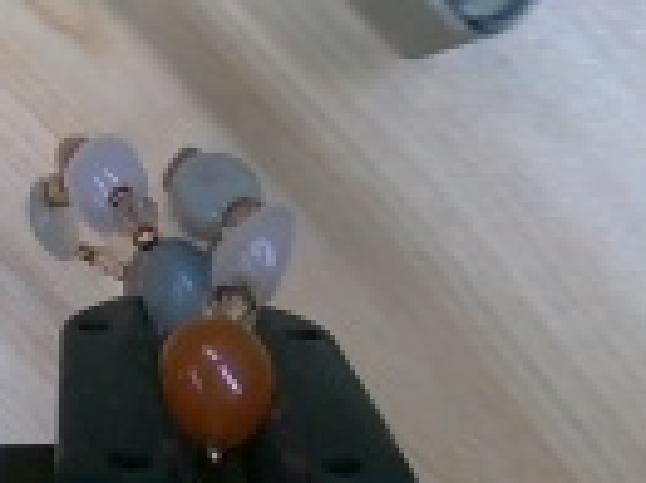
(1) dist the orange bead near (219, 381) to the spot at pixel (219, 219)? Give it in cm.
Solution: ~3.1 centimeters
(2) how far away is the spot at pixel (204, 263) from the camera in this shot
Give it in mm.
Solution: The depth is 112 millimeters.
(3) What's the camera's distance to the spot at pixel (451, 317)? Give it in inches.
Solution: About 6.8 inches.
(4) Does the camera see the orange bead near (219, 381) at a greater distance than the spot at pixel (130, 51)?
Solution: No
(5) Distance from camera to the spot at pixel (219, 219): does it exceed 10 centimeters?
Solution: Yes
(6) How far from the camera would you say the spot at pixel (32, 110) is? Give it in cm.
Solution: Around 15.8 centimeters.
